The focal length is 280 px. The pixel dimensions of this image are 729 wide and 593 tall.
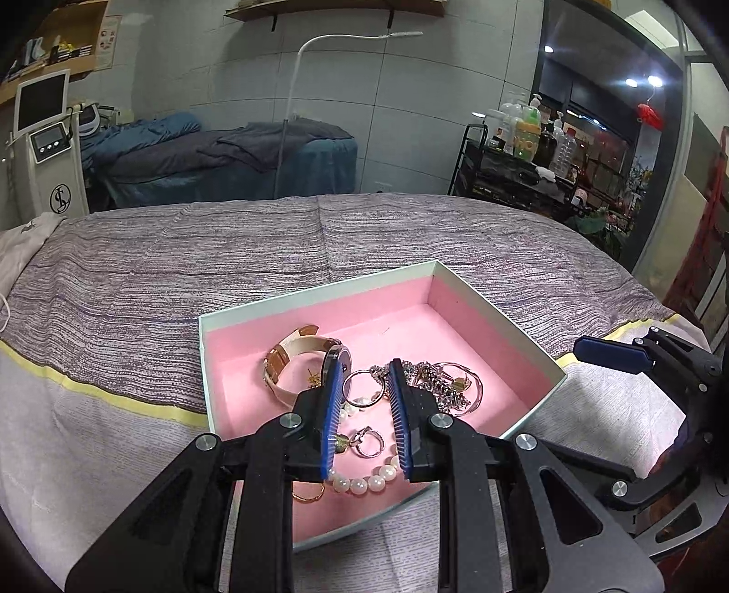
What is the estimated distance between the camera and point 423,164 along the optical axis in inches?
50.29

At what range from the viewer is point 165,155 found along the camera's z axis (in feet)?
2.749

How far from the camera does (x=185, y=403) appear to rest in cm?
15.3

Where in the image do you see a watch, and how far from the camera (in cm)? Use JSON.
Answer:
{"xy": [296, 351], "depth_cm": 19.9}

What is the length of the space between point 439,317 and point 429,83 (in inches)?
51.48

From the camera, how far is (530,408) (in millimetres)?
170

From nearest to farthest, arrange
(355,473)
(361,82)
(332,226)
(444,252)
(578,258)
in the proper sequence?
(355,473) → (444,252) → (332,226) → (578,258) → (361,82)

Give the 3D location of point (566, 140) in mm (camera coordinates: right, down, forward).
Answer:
(648, -493, 619)

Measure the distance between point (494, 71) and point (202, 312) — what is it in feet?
4.780

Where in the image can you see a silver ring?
(367, 441)

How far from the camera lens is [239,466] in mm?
64

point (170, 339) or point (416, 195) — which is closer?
point (170, 339)

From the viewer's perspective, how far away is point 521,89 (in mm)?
890

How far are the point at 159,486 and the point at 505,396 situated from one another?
0.697ft

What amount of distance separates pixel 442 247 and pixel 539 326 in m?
0.155

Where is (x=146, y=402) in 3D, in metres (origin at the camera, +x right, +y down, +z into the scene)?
(-0.152, 0.075, 0.142)

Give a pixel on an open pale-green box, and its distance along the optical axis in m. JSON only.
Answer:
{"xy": [321, 305], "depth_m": 0.205}

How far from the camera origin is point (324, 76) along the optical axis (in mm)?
1127

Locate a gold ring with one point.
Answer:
(309, 494)

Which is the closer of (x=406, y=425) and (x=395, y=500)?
(x=406, y=425)

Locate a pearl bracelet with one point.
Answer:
(364, 483)

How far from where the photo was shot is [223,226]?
0.348 meters
